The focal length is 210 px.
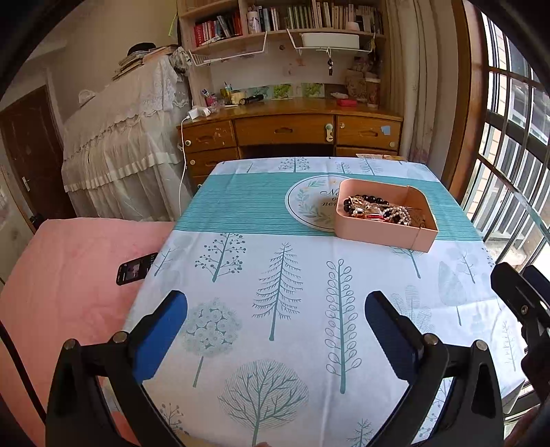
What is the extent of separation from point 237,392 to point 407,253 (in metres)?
0.32

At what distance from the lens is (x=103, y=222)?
73.0 cm

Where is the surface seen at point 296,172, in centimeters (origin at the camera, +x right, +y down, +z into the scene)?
(5.8, -15.5, 52.6)

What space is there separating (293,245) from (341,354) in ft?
0.61

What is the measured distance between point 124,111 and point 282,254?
1.41 m

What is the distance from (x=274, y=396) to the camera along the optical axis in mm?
180

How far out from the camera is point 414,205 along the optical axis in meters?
0.35

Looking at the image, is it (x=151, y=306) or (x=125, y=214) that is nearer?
(x=151, y=306)

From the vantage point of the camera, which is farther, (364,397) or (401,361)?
(364,397)

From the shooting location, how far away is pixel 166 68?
84.8 centimetres

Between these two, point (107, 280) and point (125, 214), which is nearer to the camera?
point (107, 280)

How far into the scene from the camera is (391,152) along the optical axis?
0.89 metres

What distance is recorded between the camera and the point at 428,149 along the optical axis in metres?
0.77

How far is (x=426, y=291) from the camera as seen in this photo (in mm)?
241

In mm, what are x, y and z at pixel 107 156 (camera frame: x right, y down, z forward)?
(-1138, -523, 1045)

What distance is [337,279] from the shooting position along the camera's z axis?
28.4 centimetres

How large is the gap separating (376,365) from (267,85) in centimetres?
156.8

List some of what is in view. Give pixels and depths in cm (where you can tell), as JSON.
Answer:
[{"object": "pink tray", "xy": [384, 233], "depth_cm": 30.2}, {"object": "black phone", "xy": [135, 268], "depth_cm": 52.1}, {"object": "tree-print tablecloth", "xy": [275, 275], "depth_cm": 30.3}, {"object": "round printed mat", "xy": [309, 203], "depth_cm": 42.2}, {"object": "pink cushion", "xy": [68, 275]}, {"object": "wooden desk", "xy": [292, 131], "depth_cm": 93.3}]
